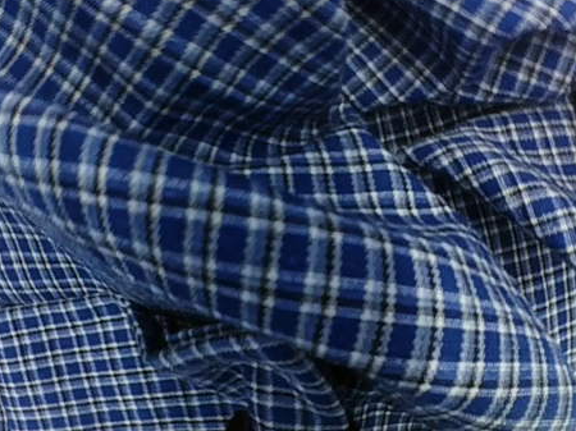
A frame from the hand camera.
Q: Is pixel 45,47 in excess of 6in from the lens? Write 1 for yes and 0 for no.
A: 0
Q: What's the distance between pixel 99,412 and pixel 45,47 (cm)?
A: approx. 9.0cm
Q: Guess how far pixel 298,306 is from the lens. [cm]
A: approx. 6.4cm
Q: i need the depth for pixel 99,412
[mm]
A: approx. 100mm
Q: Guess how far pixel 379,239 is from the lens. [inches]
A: approx. 2.6in
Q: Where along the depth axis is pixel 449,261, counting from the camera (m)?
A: approx. 0.068m
